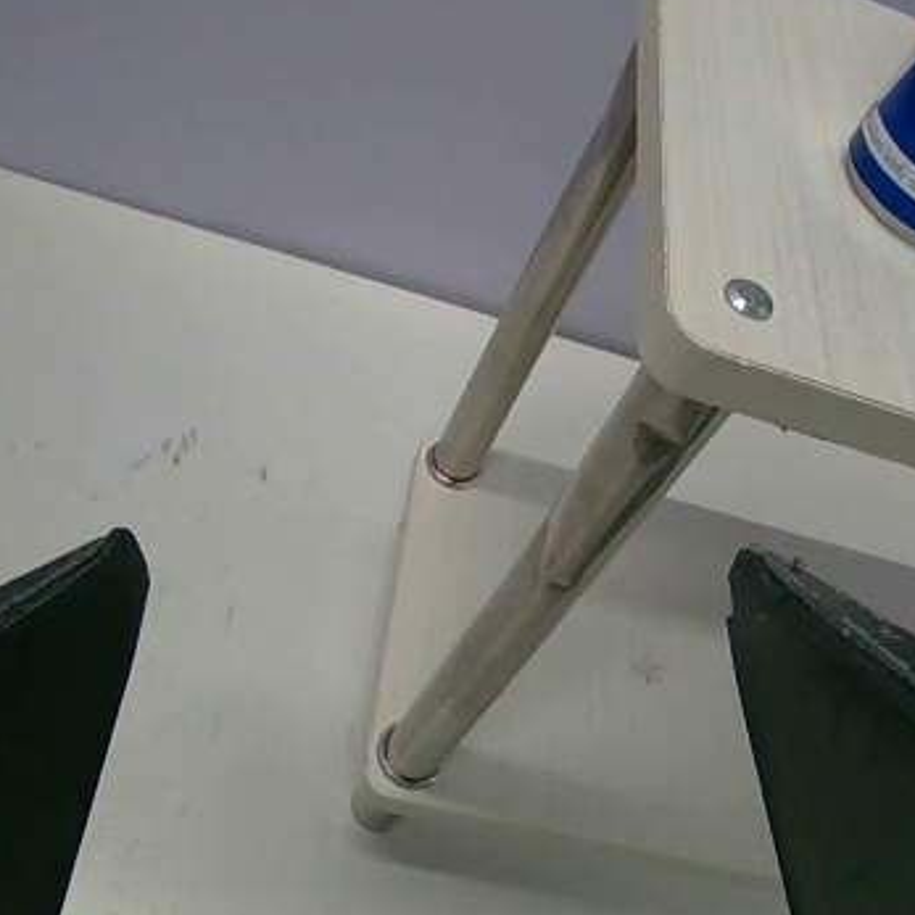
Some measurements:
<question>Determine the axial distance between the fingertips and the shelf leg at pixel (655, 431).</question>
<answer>Around 84 millimeters.</answer>
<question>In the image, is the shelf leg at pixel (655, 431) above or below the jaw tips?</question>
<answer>Above.</answer>
